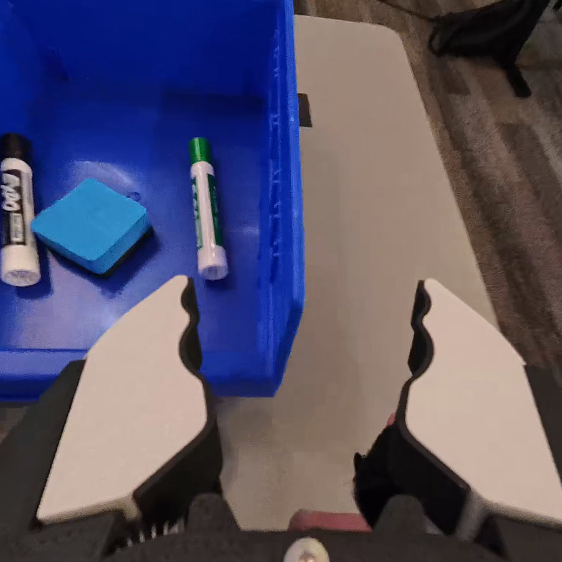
Camera distance of the point at <54, 211>, in centimeters? Digits only. 24.7
distance camera the point at <38, 116>
Use centimeters. Digits only. 32.1
Estimate the distance between the camera and the point at <475, 130>. Use centimeters. Digits only. 162.4
Taking 40cm as the threshold, is the point at <356, 324> beyond it from the camera? nope
Measure how much further back the point at <554, 159> is relative to the point at <447, 269>. Use centimeters. Digits only. 129.5
